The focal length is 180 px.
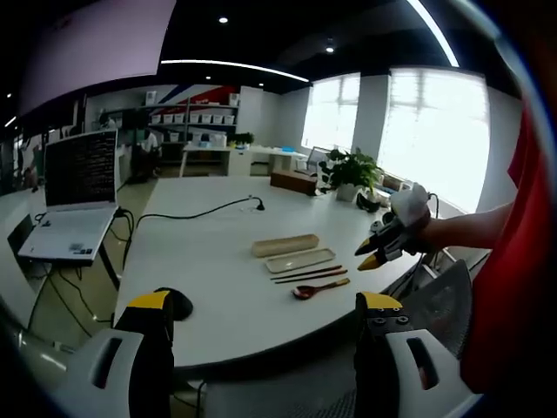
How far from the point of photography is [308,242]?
0.628 meters

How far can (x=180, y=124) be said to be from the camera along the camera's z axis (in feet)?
16.835

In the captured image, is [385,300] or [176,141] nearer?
[385,300]

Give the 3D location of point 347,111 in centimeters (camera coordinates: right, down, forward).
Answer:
(161.9, -220.3, 337.3)

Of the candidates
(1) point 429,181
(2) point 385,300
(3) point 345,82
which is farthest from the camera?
(3) point 345,82

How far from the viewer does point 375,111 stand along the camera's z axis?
2576mm

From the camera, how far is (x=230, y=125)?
5.687 meters

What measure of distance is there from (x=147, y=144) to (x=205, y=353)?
204.78 inches

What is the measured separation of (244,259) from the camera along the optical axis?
0.517 m

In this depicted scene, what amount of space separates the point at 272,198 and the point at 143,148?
458.9 cm

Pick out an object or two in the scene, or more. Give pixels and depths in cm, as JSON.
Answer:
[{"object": "white table", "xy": [210, 261], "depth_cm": 48.5}, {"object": "case", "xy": [285, 246], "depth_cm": 58.8}]

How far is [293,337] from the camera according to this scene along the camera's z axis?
11.98 inches

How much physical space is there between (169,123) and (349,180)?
20.277 feet

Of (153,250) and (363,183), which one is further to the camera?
(363,183)

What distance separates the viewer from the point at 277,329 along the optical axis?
0.319 meters

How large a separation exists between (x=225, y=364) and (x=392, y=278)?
1.800ft

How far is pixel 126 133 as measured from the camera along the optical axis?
10.529ft

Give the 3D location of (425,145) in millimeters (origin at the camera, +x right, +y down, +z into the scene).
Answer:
(2234, -969, 1897)
